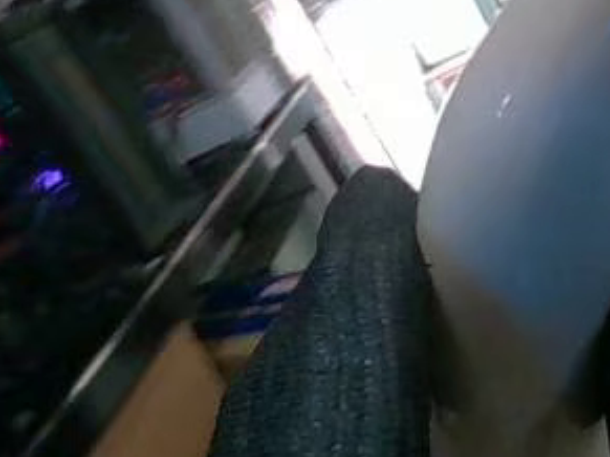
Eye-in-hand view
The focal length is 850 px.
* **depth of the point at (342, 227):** 82 millimetres
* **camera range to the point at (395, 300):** 71 millimetres
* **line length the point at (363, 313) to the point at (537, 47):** 25 millimetres
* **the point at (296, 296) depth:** 76 millimetres
